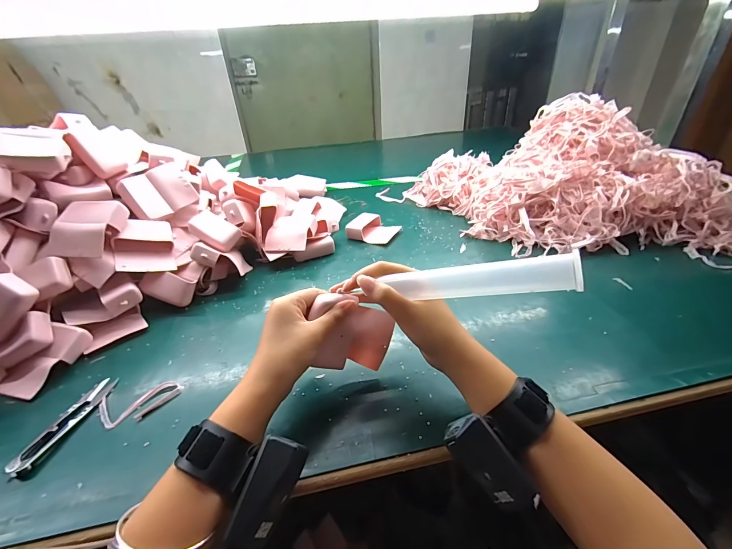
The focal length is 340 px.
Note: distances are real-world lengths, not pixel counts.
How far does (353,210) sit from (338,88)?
1.355 m

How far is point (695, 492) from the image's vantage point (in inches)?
30.82

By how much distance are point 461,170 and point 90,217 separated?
2.068ft

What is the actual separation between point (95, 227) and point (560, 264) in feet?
1.671

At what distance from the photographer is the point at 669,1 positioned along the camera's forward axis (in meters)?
1.532

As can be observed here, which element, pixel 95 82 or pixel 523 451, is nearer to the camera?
pixel 523 451

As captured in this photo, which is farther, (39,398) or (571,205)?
(571,205)

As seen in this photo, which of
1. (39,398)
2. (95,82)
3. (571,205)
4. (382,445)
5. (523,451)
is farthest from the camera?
(95,82)

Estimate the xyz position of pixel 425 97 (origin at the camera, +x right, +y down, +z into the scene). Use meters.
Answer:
(0.308, -0.923, 1.755)

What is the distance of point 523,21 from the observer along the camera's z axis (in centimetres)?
187.0

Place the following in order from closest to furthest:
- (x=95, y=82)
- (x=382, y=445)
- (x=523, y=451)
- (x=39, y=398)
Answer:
1. (x=523, y=451)
2. (x=382, y=445)
3. (x=39, y=398)
4. (x=95, y=82)

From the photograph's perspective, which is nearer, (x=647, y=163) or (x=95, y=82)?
(x=647, y=163)

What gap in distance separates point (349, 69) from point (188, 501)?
1.919 meters

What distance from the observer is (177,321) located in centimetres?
45.4

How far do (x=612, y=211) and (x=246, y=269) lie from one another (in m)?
0.587

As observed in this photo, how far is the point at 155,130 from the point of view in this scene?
1.534m

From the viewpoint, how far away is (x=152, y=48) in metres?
1.366

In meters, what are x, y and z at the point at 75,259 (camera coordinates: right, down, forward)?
(-0.364, -0.019, 0.423)

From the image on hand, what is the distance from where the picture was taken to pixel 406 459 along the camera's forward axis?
288mm

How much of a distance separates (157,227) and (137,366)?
20.3 cm

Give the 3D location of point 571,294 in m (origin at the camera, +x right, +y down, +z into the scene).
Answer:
(0.275, 0.027, 0.451)

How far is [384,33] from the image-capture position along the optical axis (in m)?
1.538

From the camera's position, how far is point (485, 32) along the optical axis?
1.944 meters
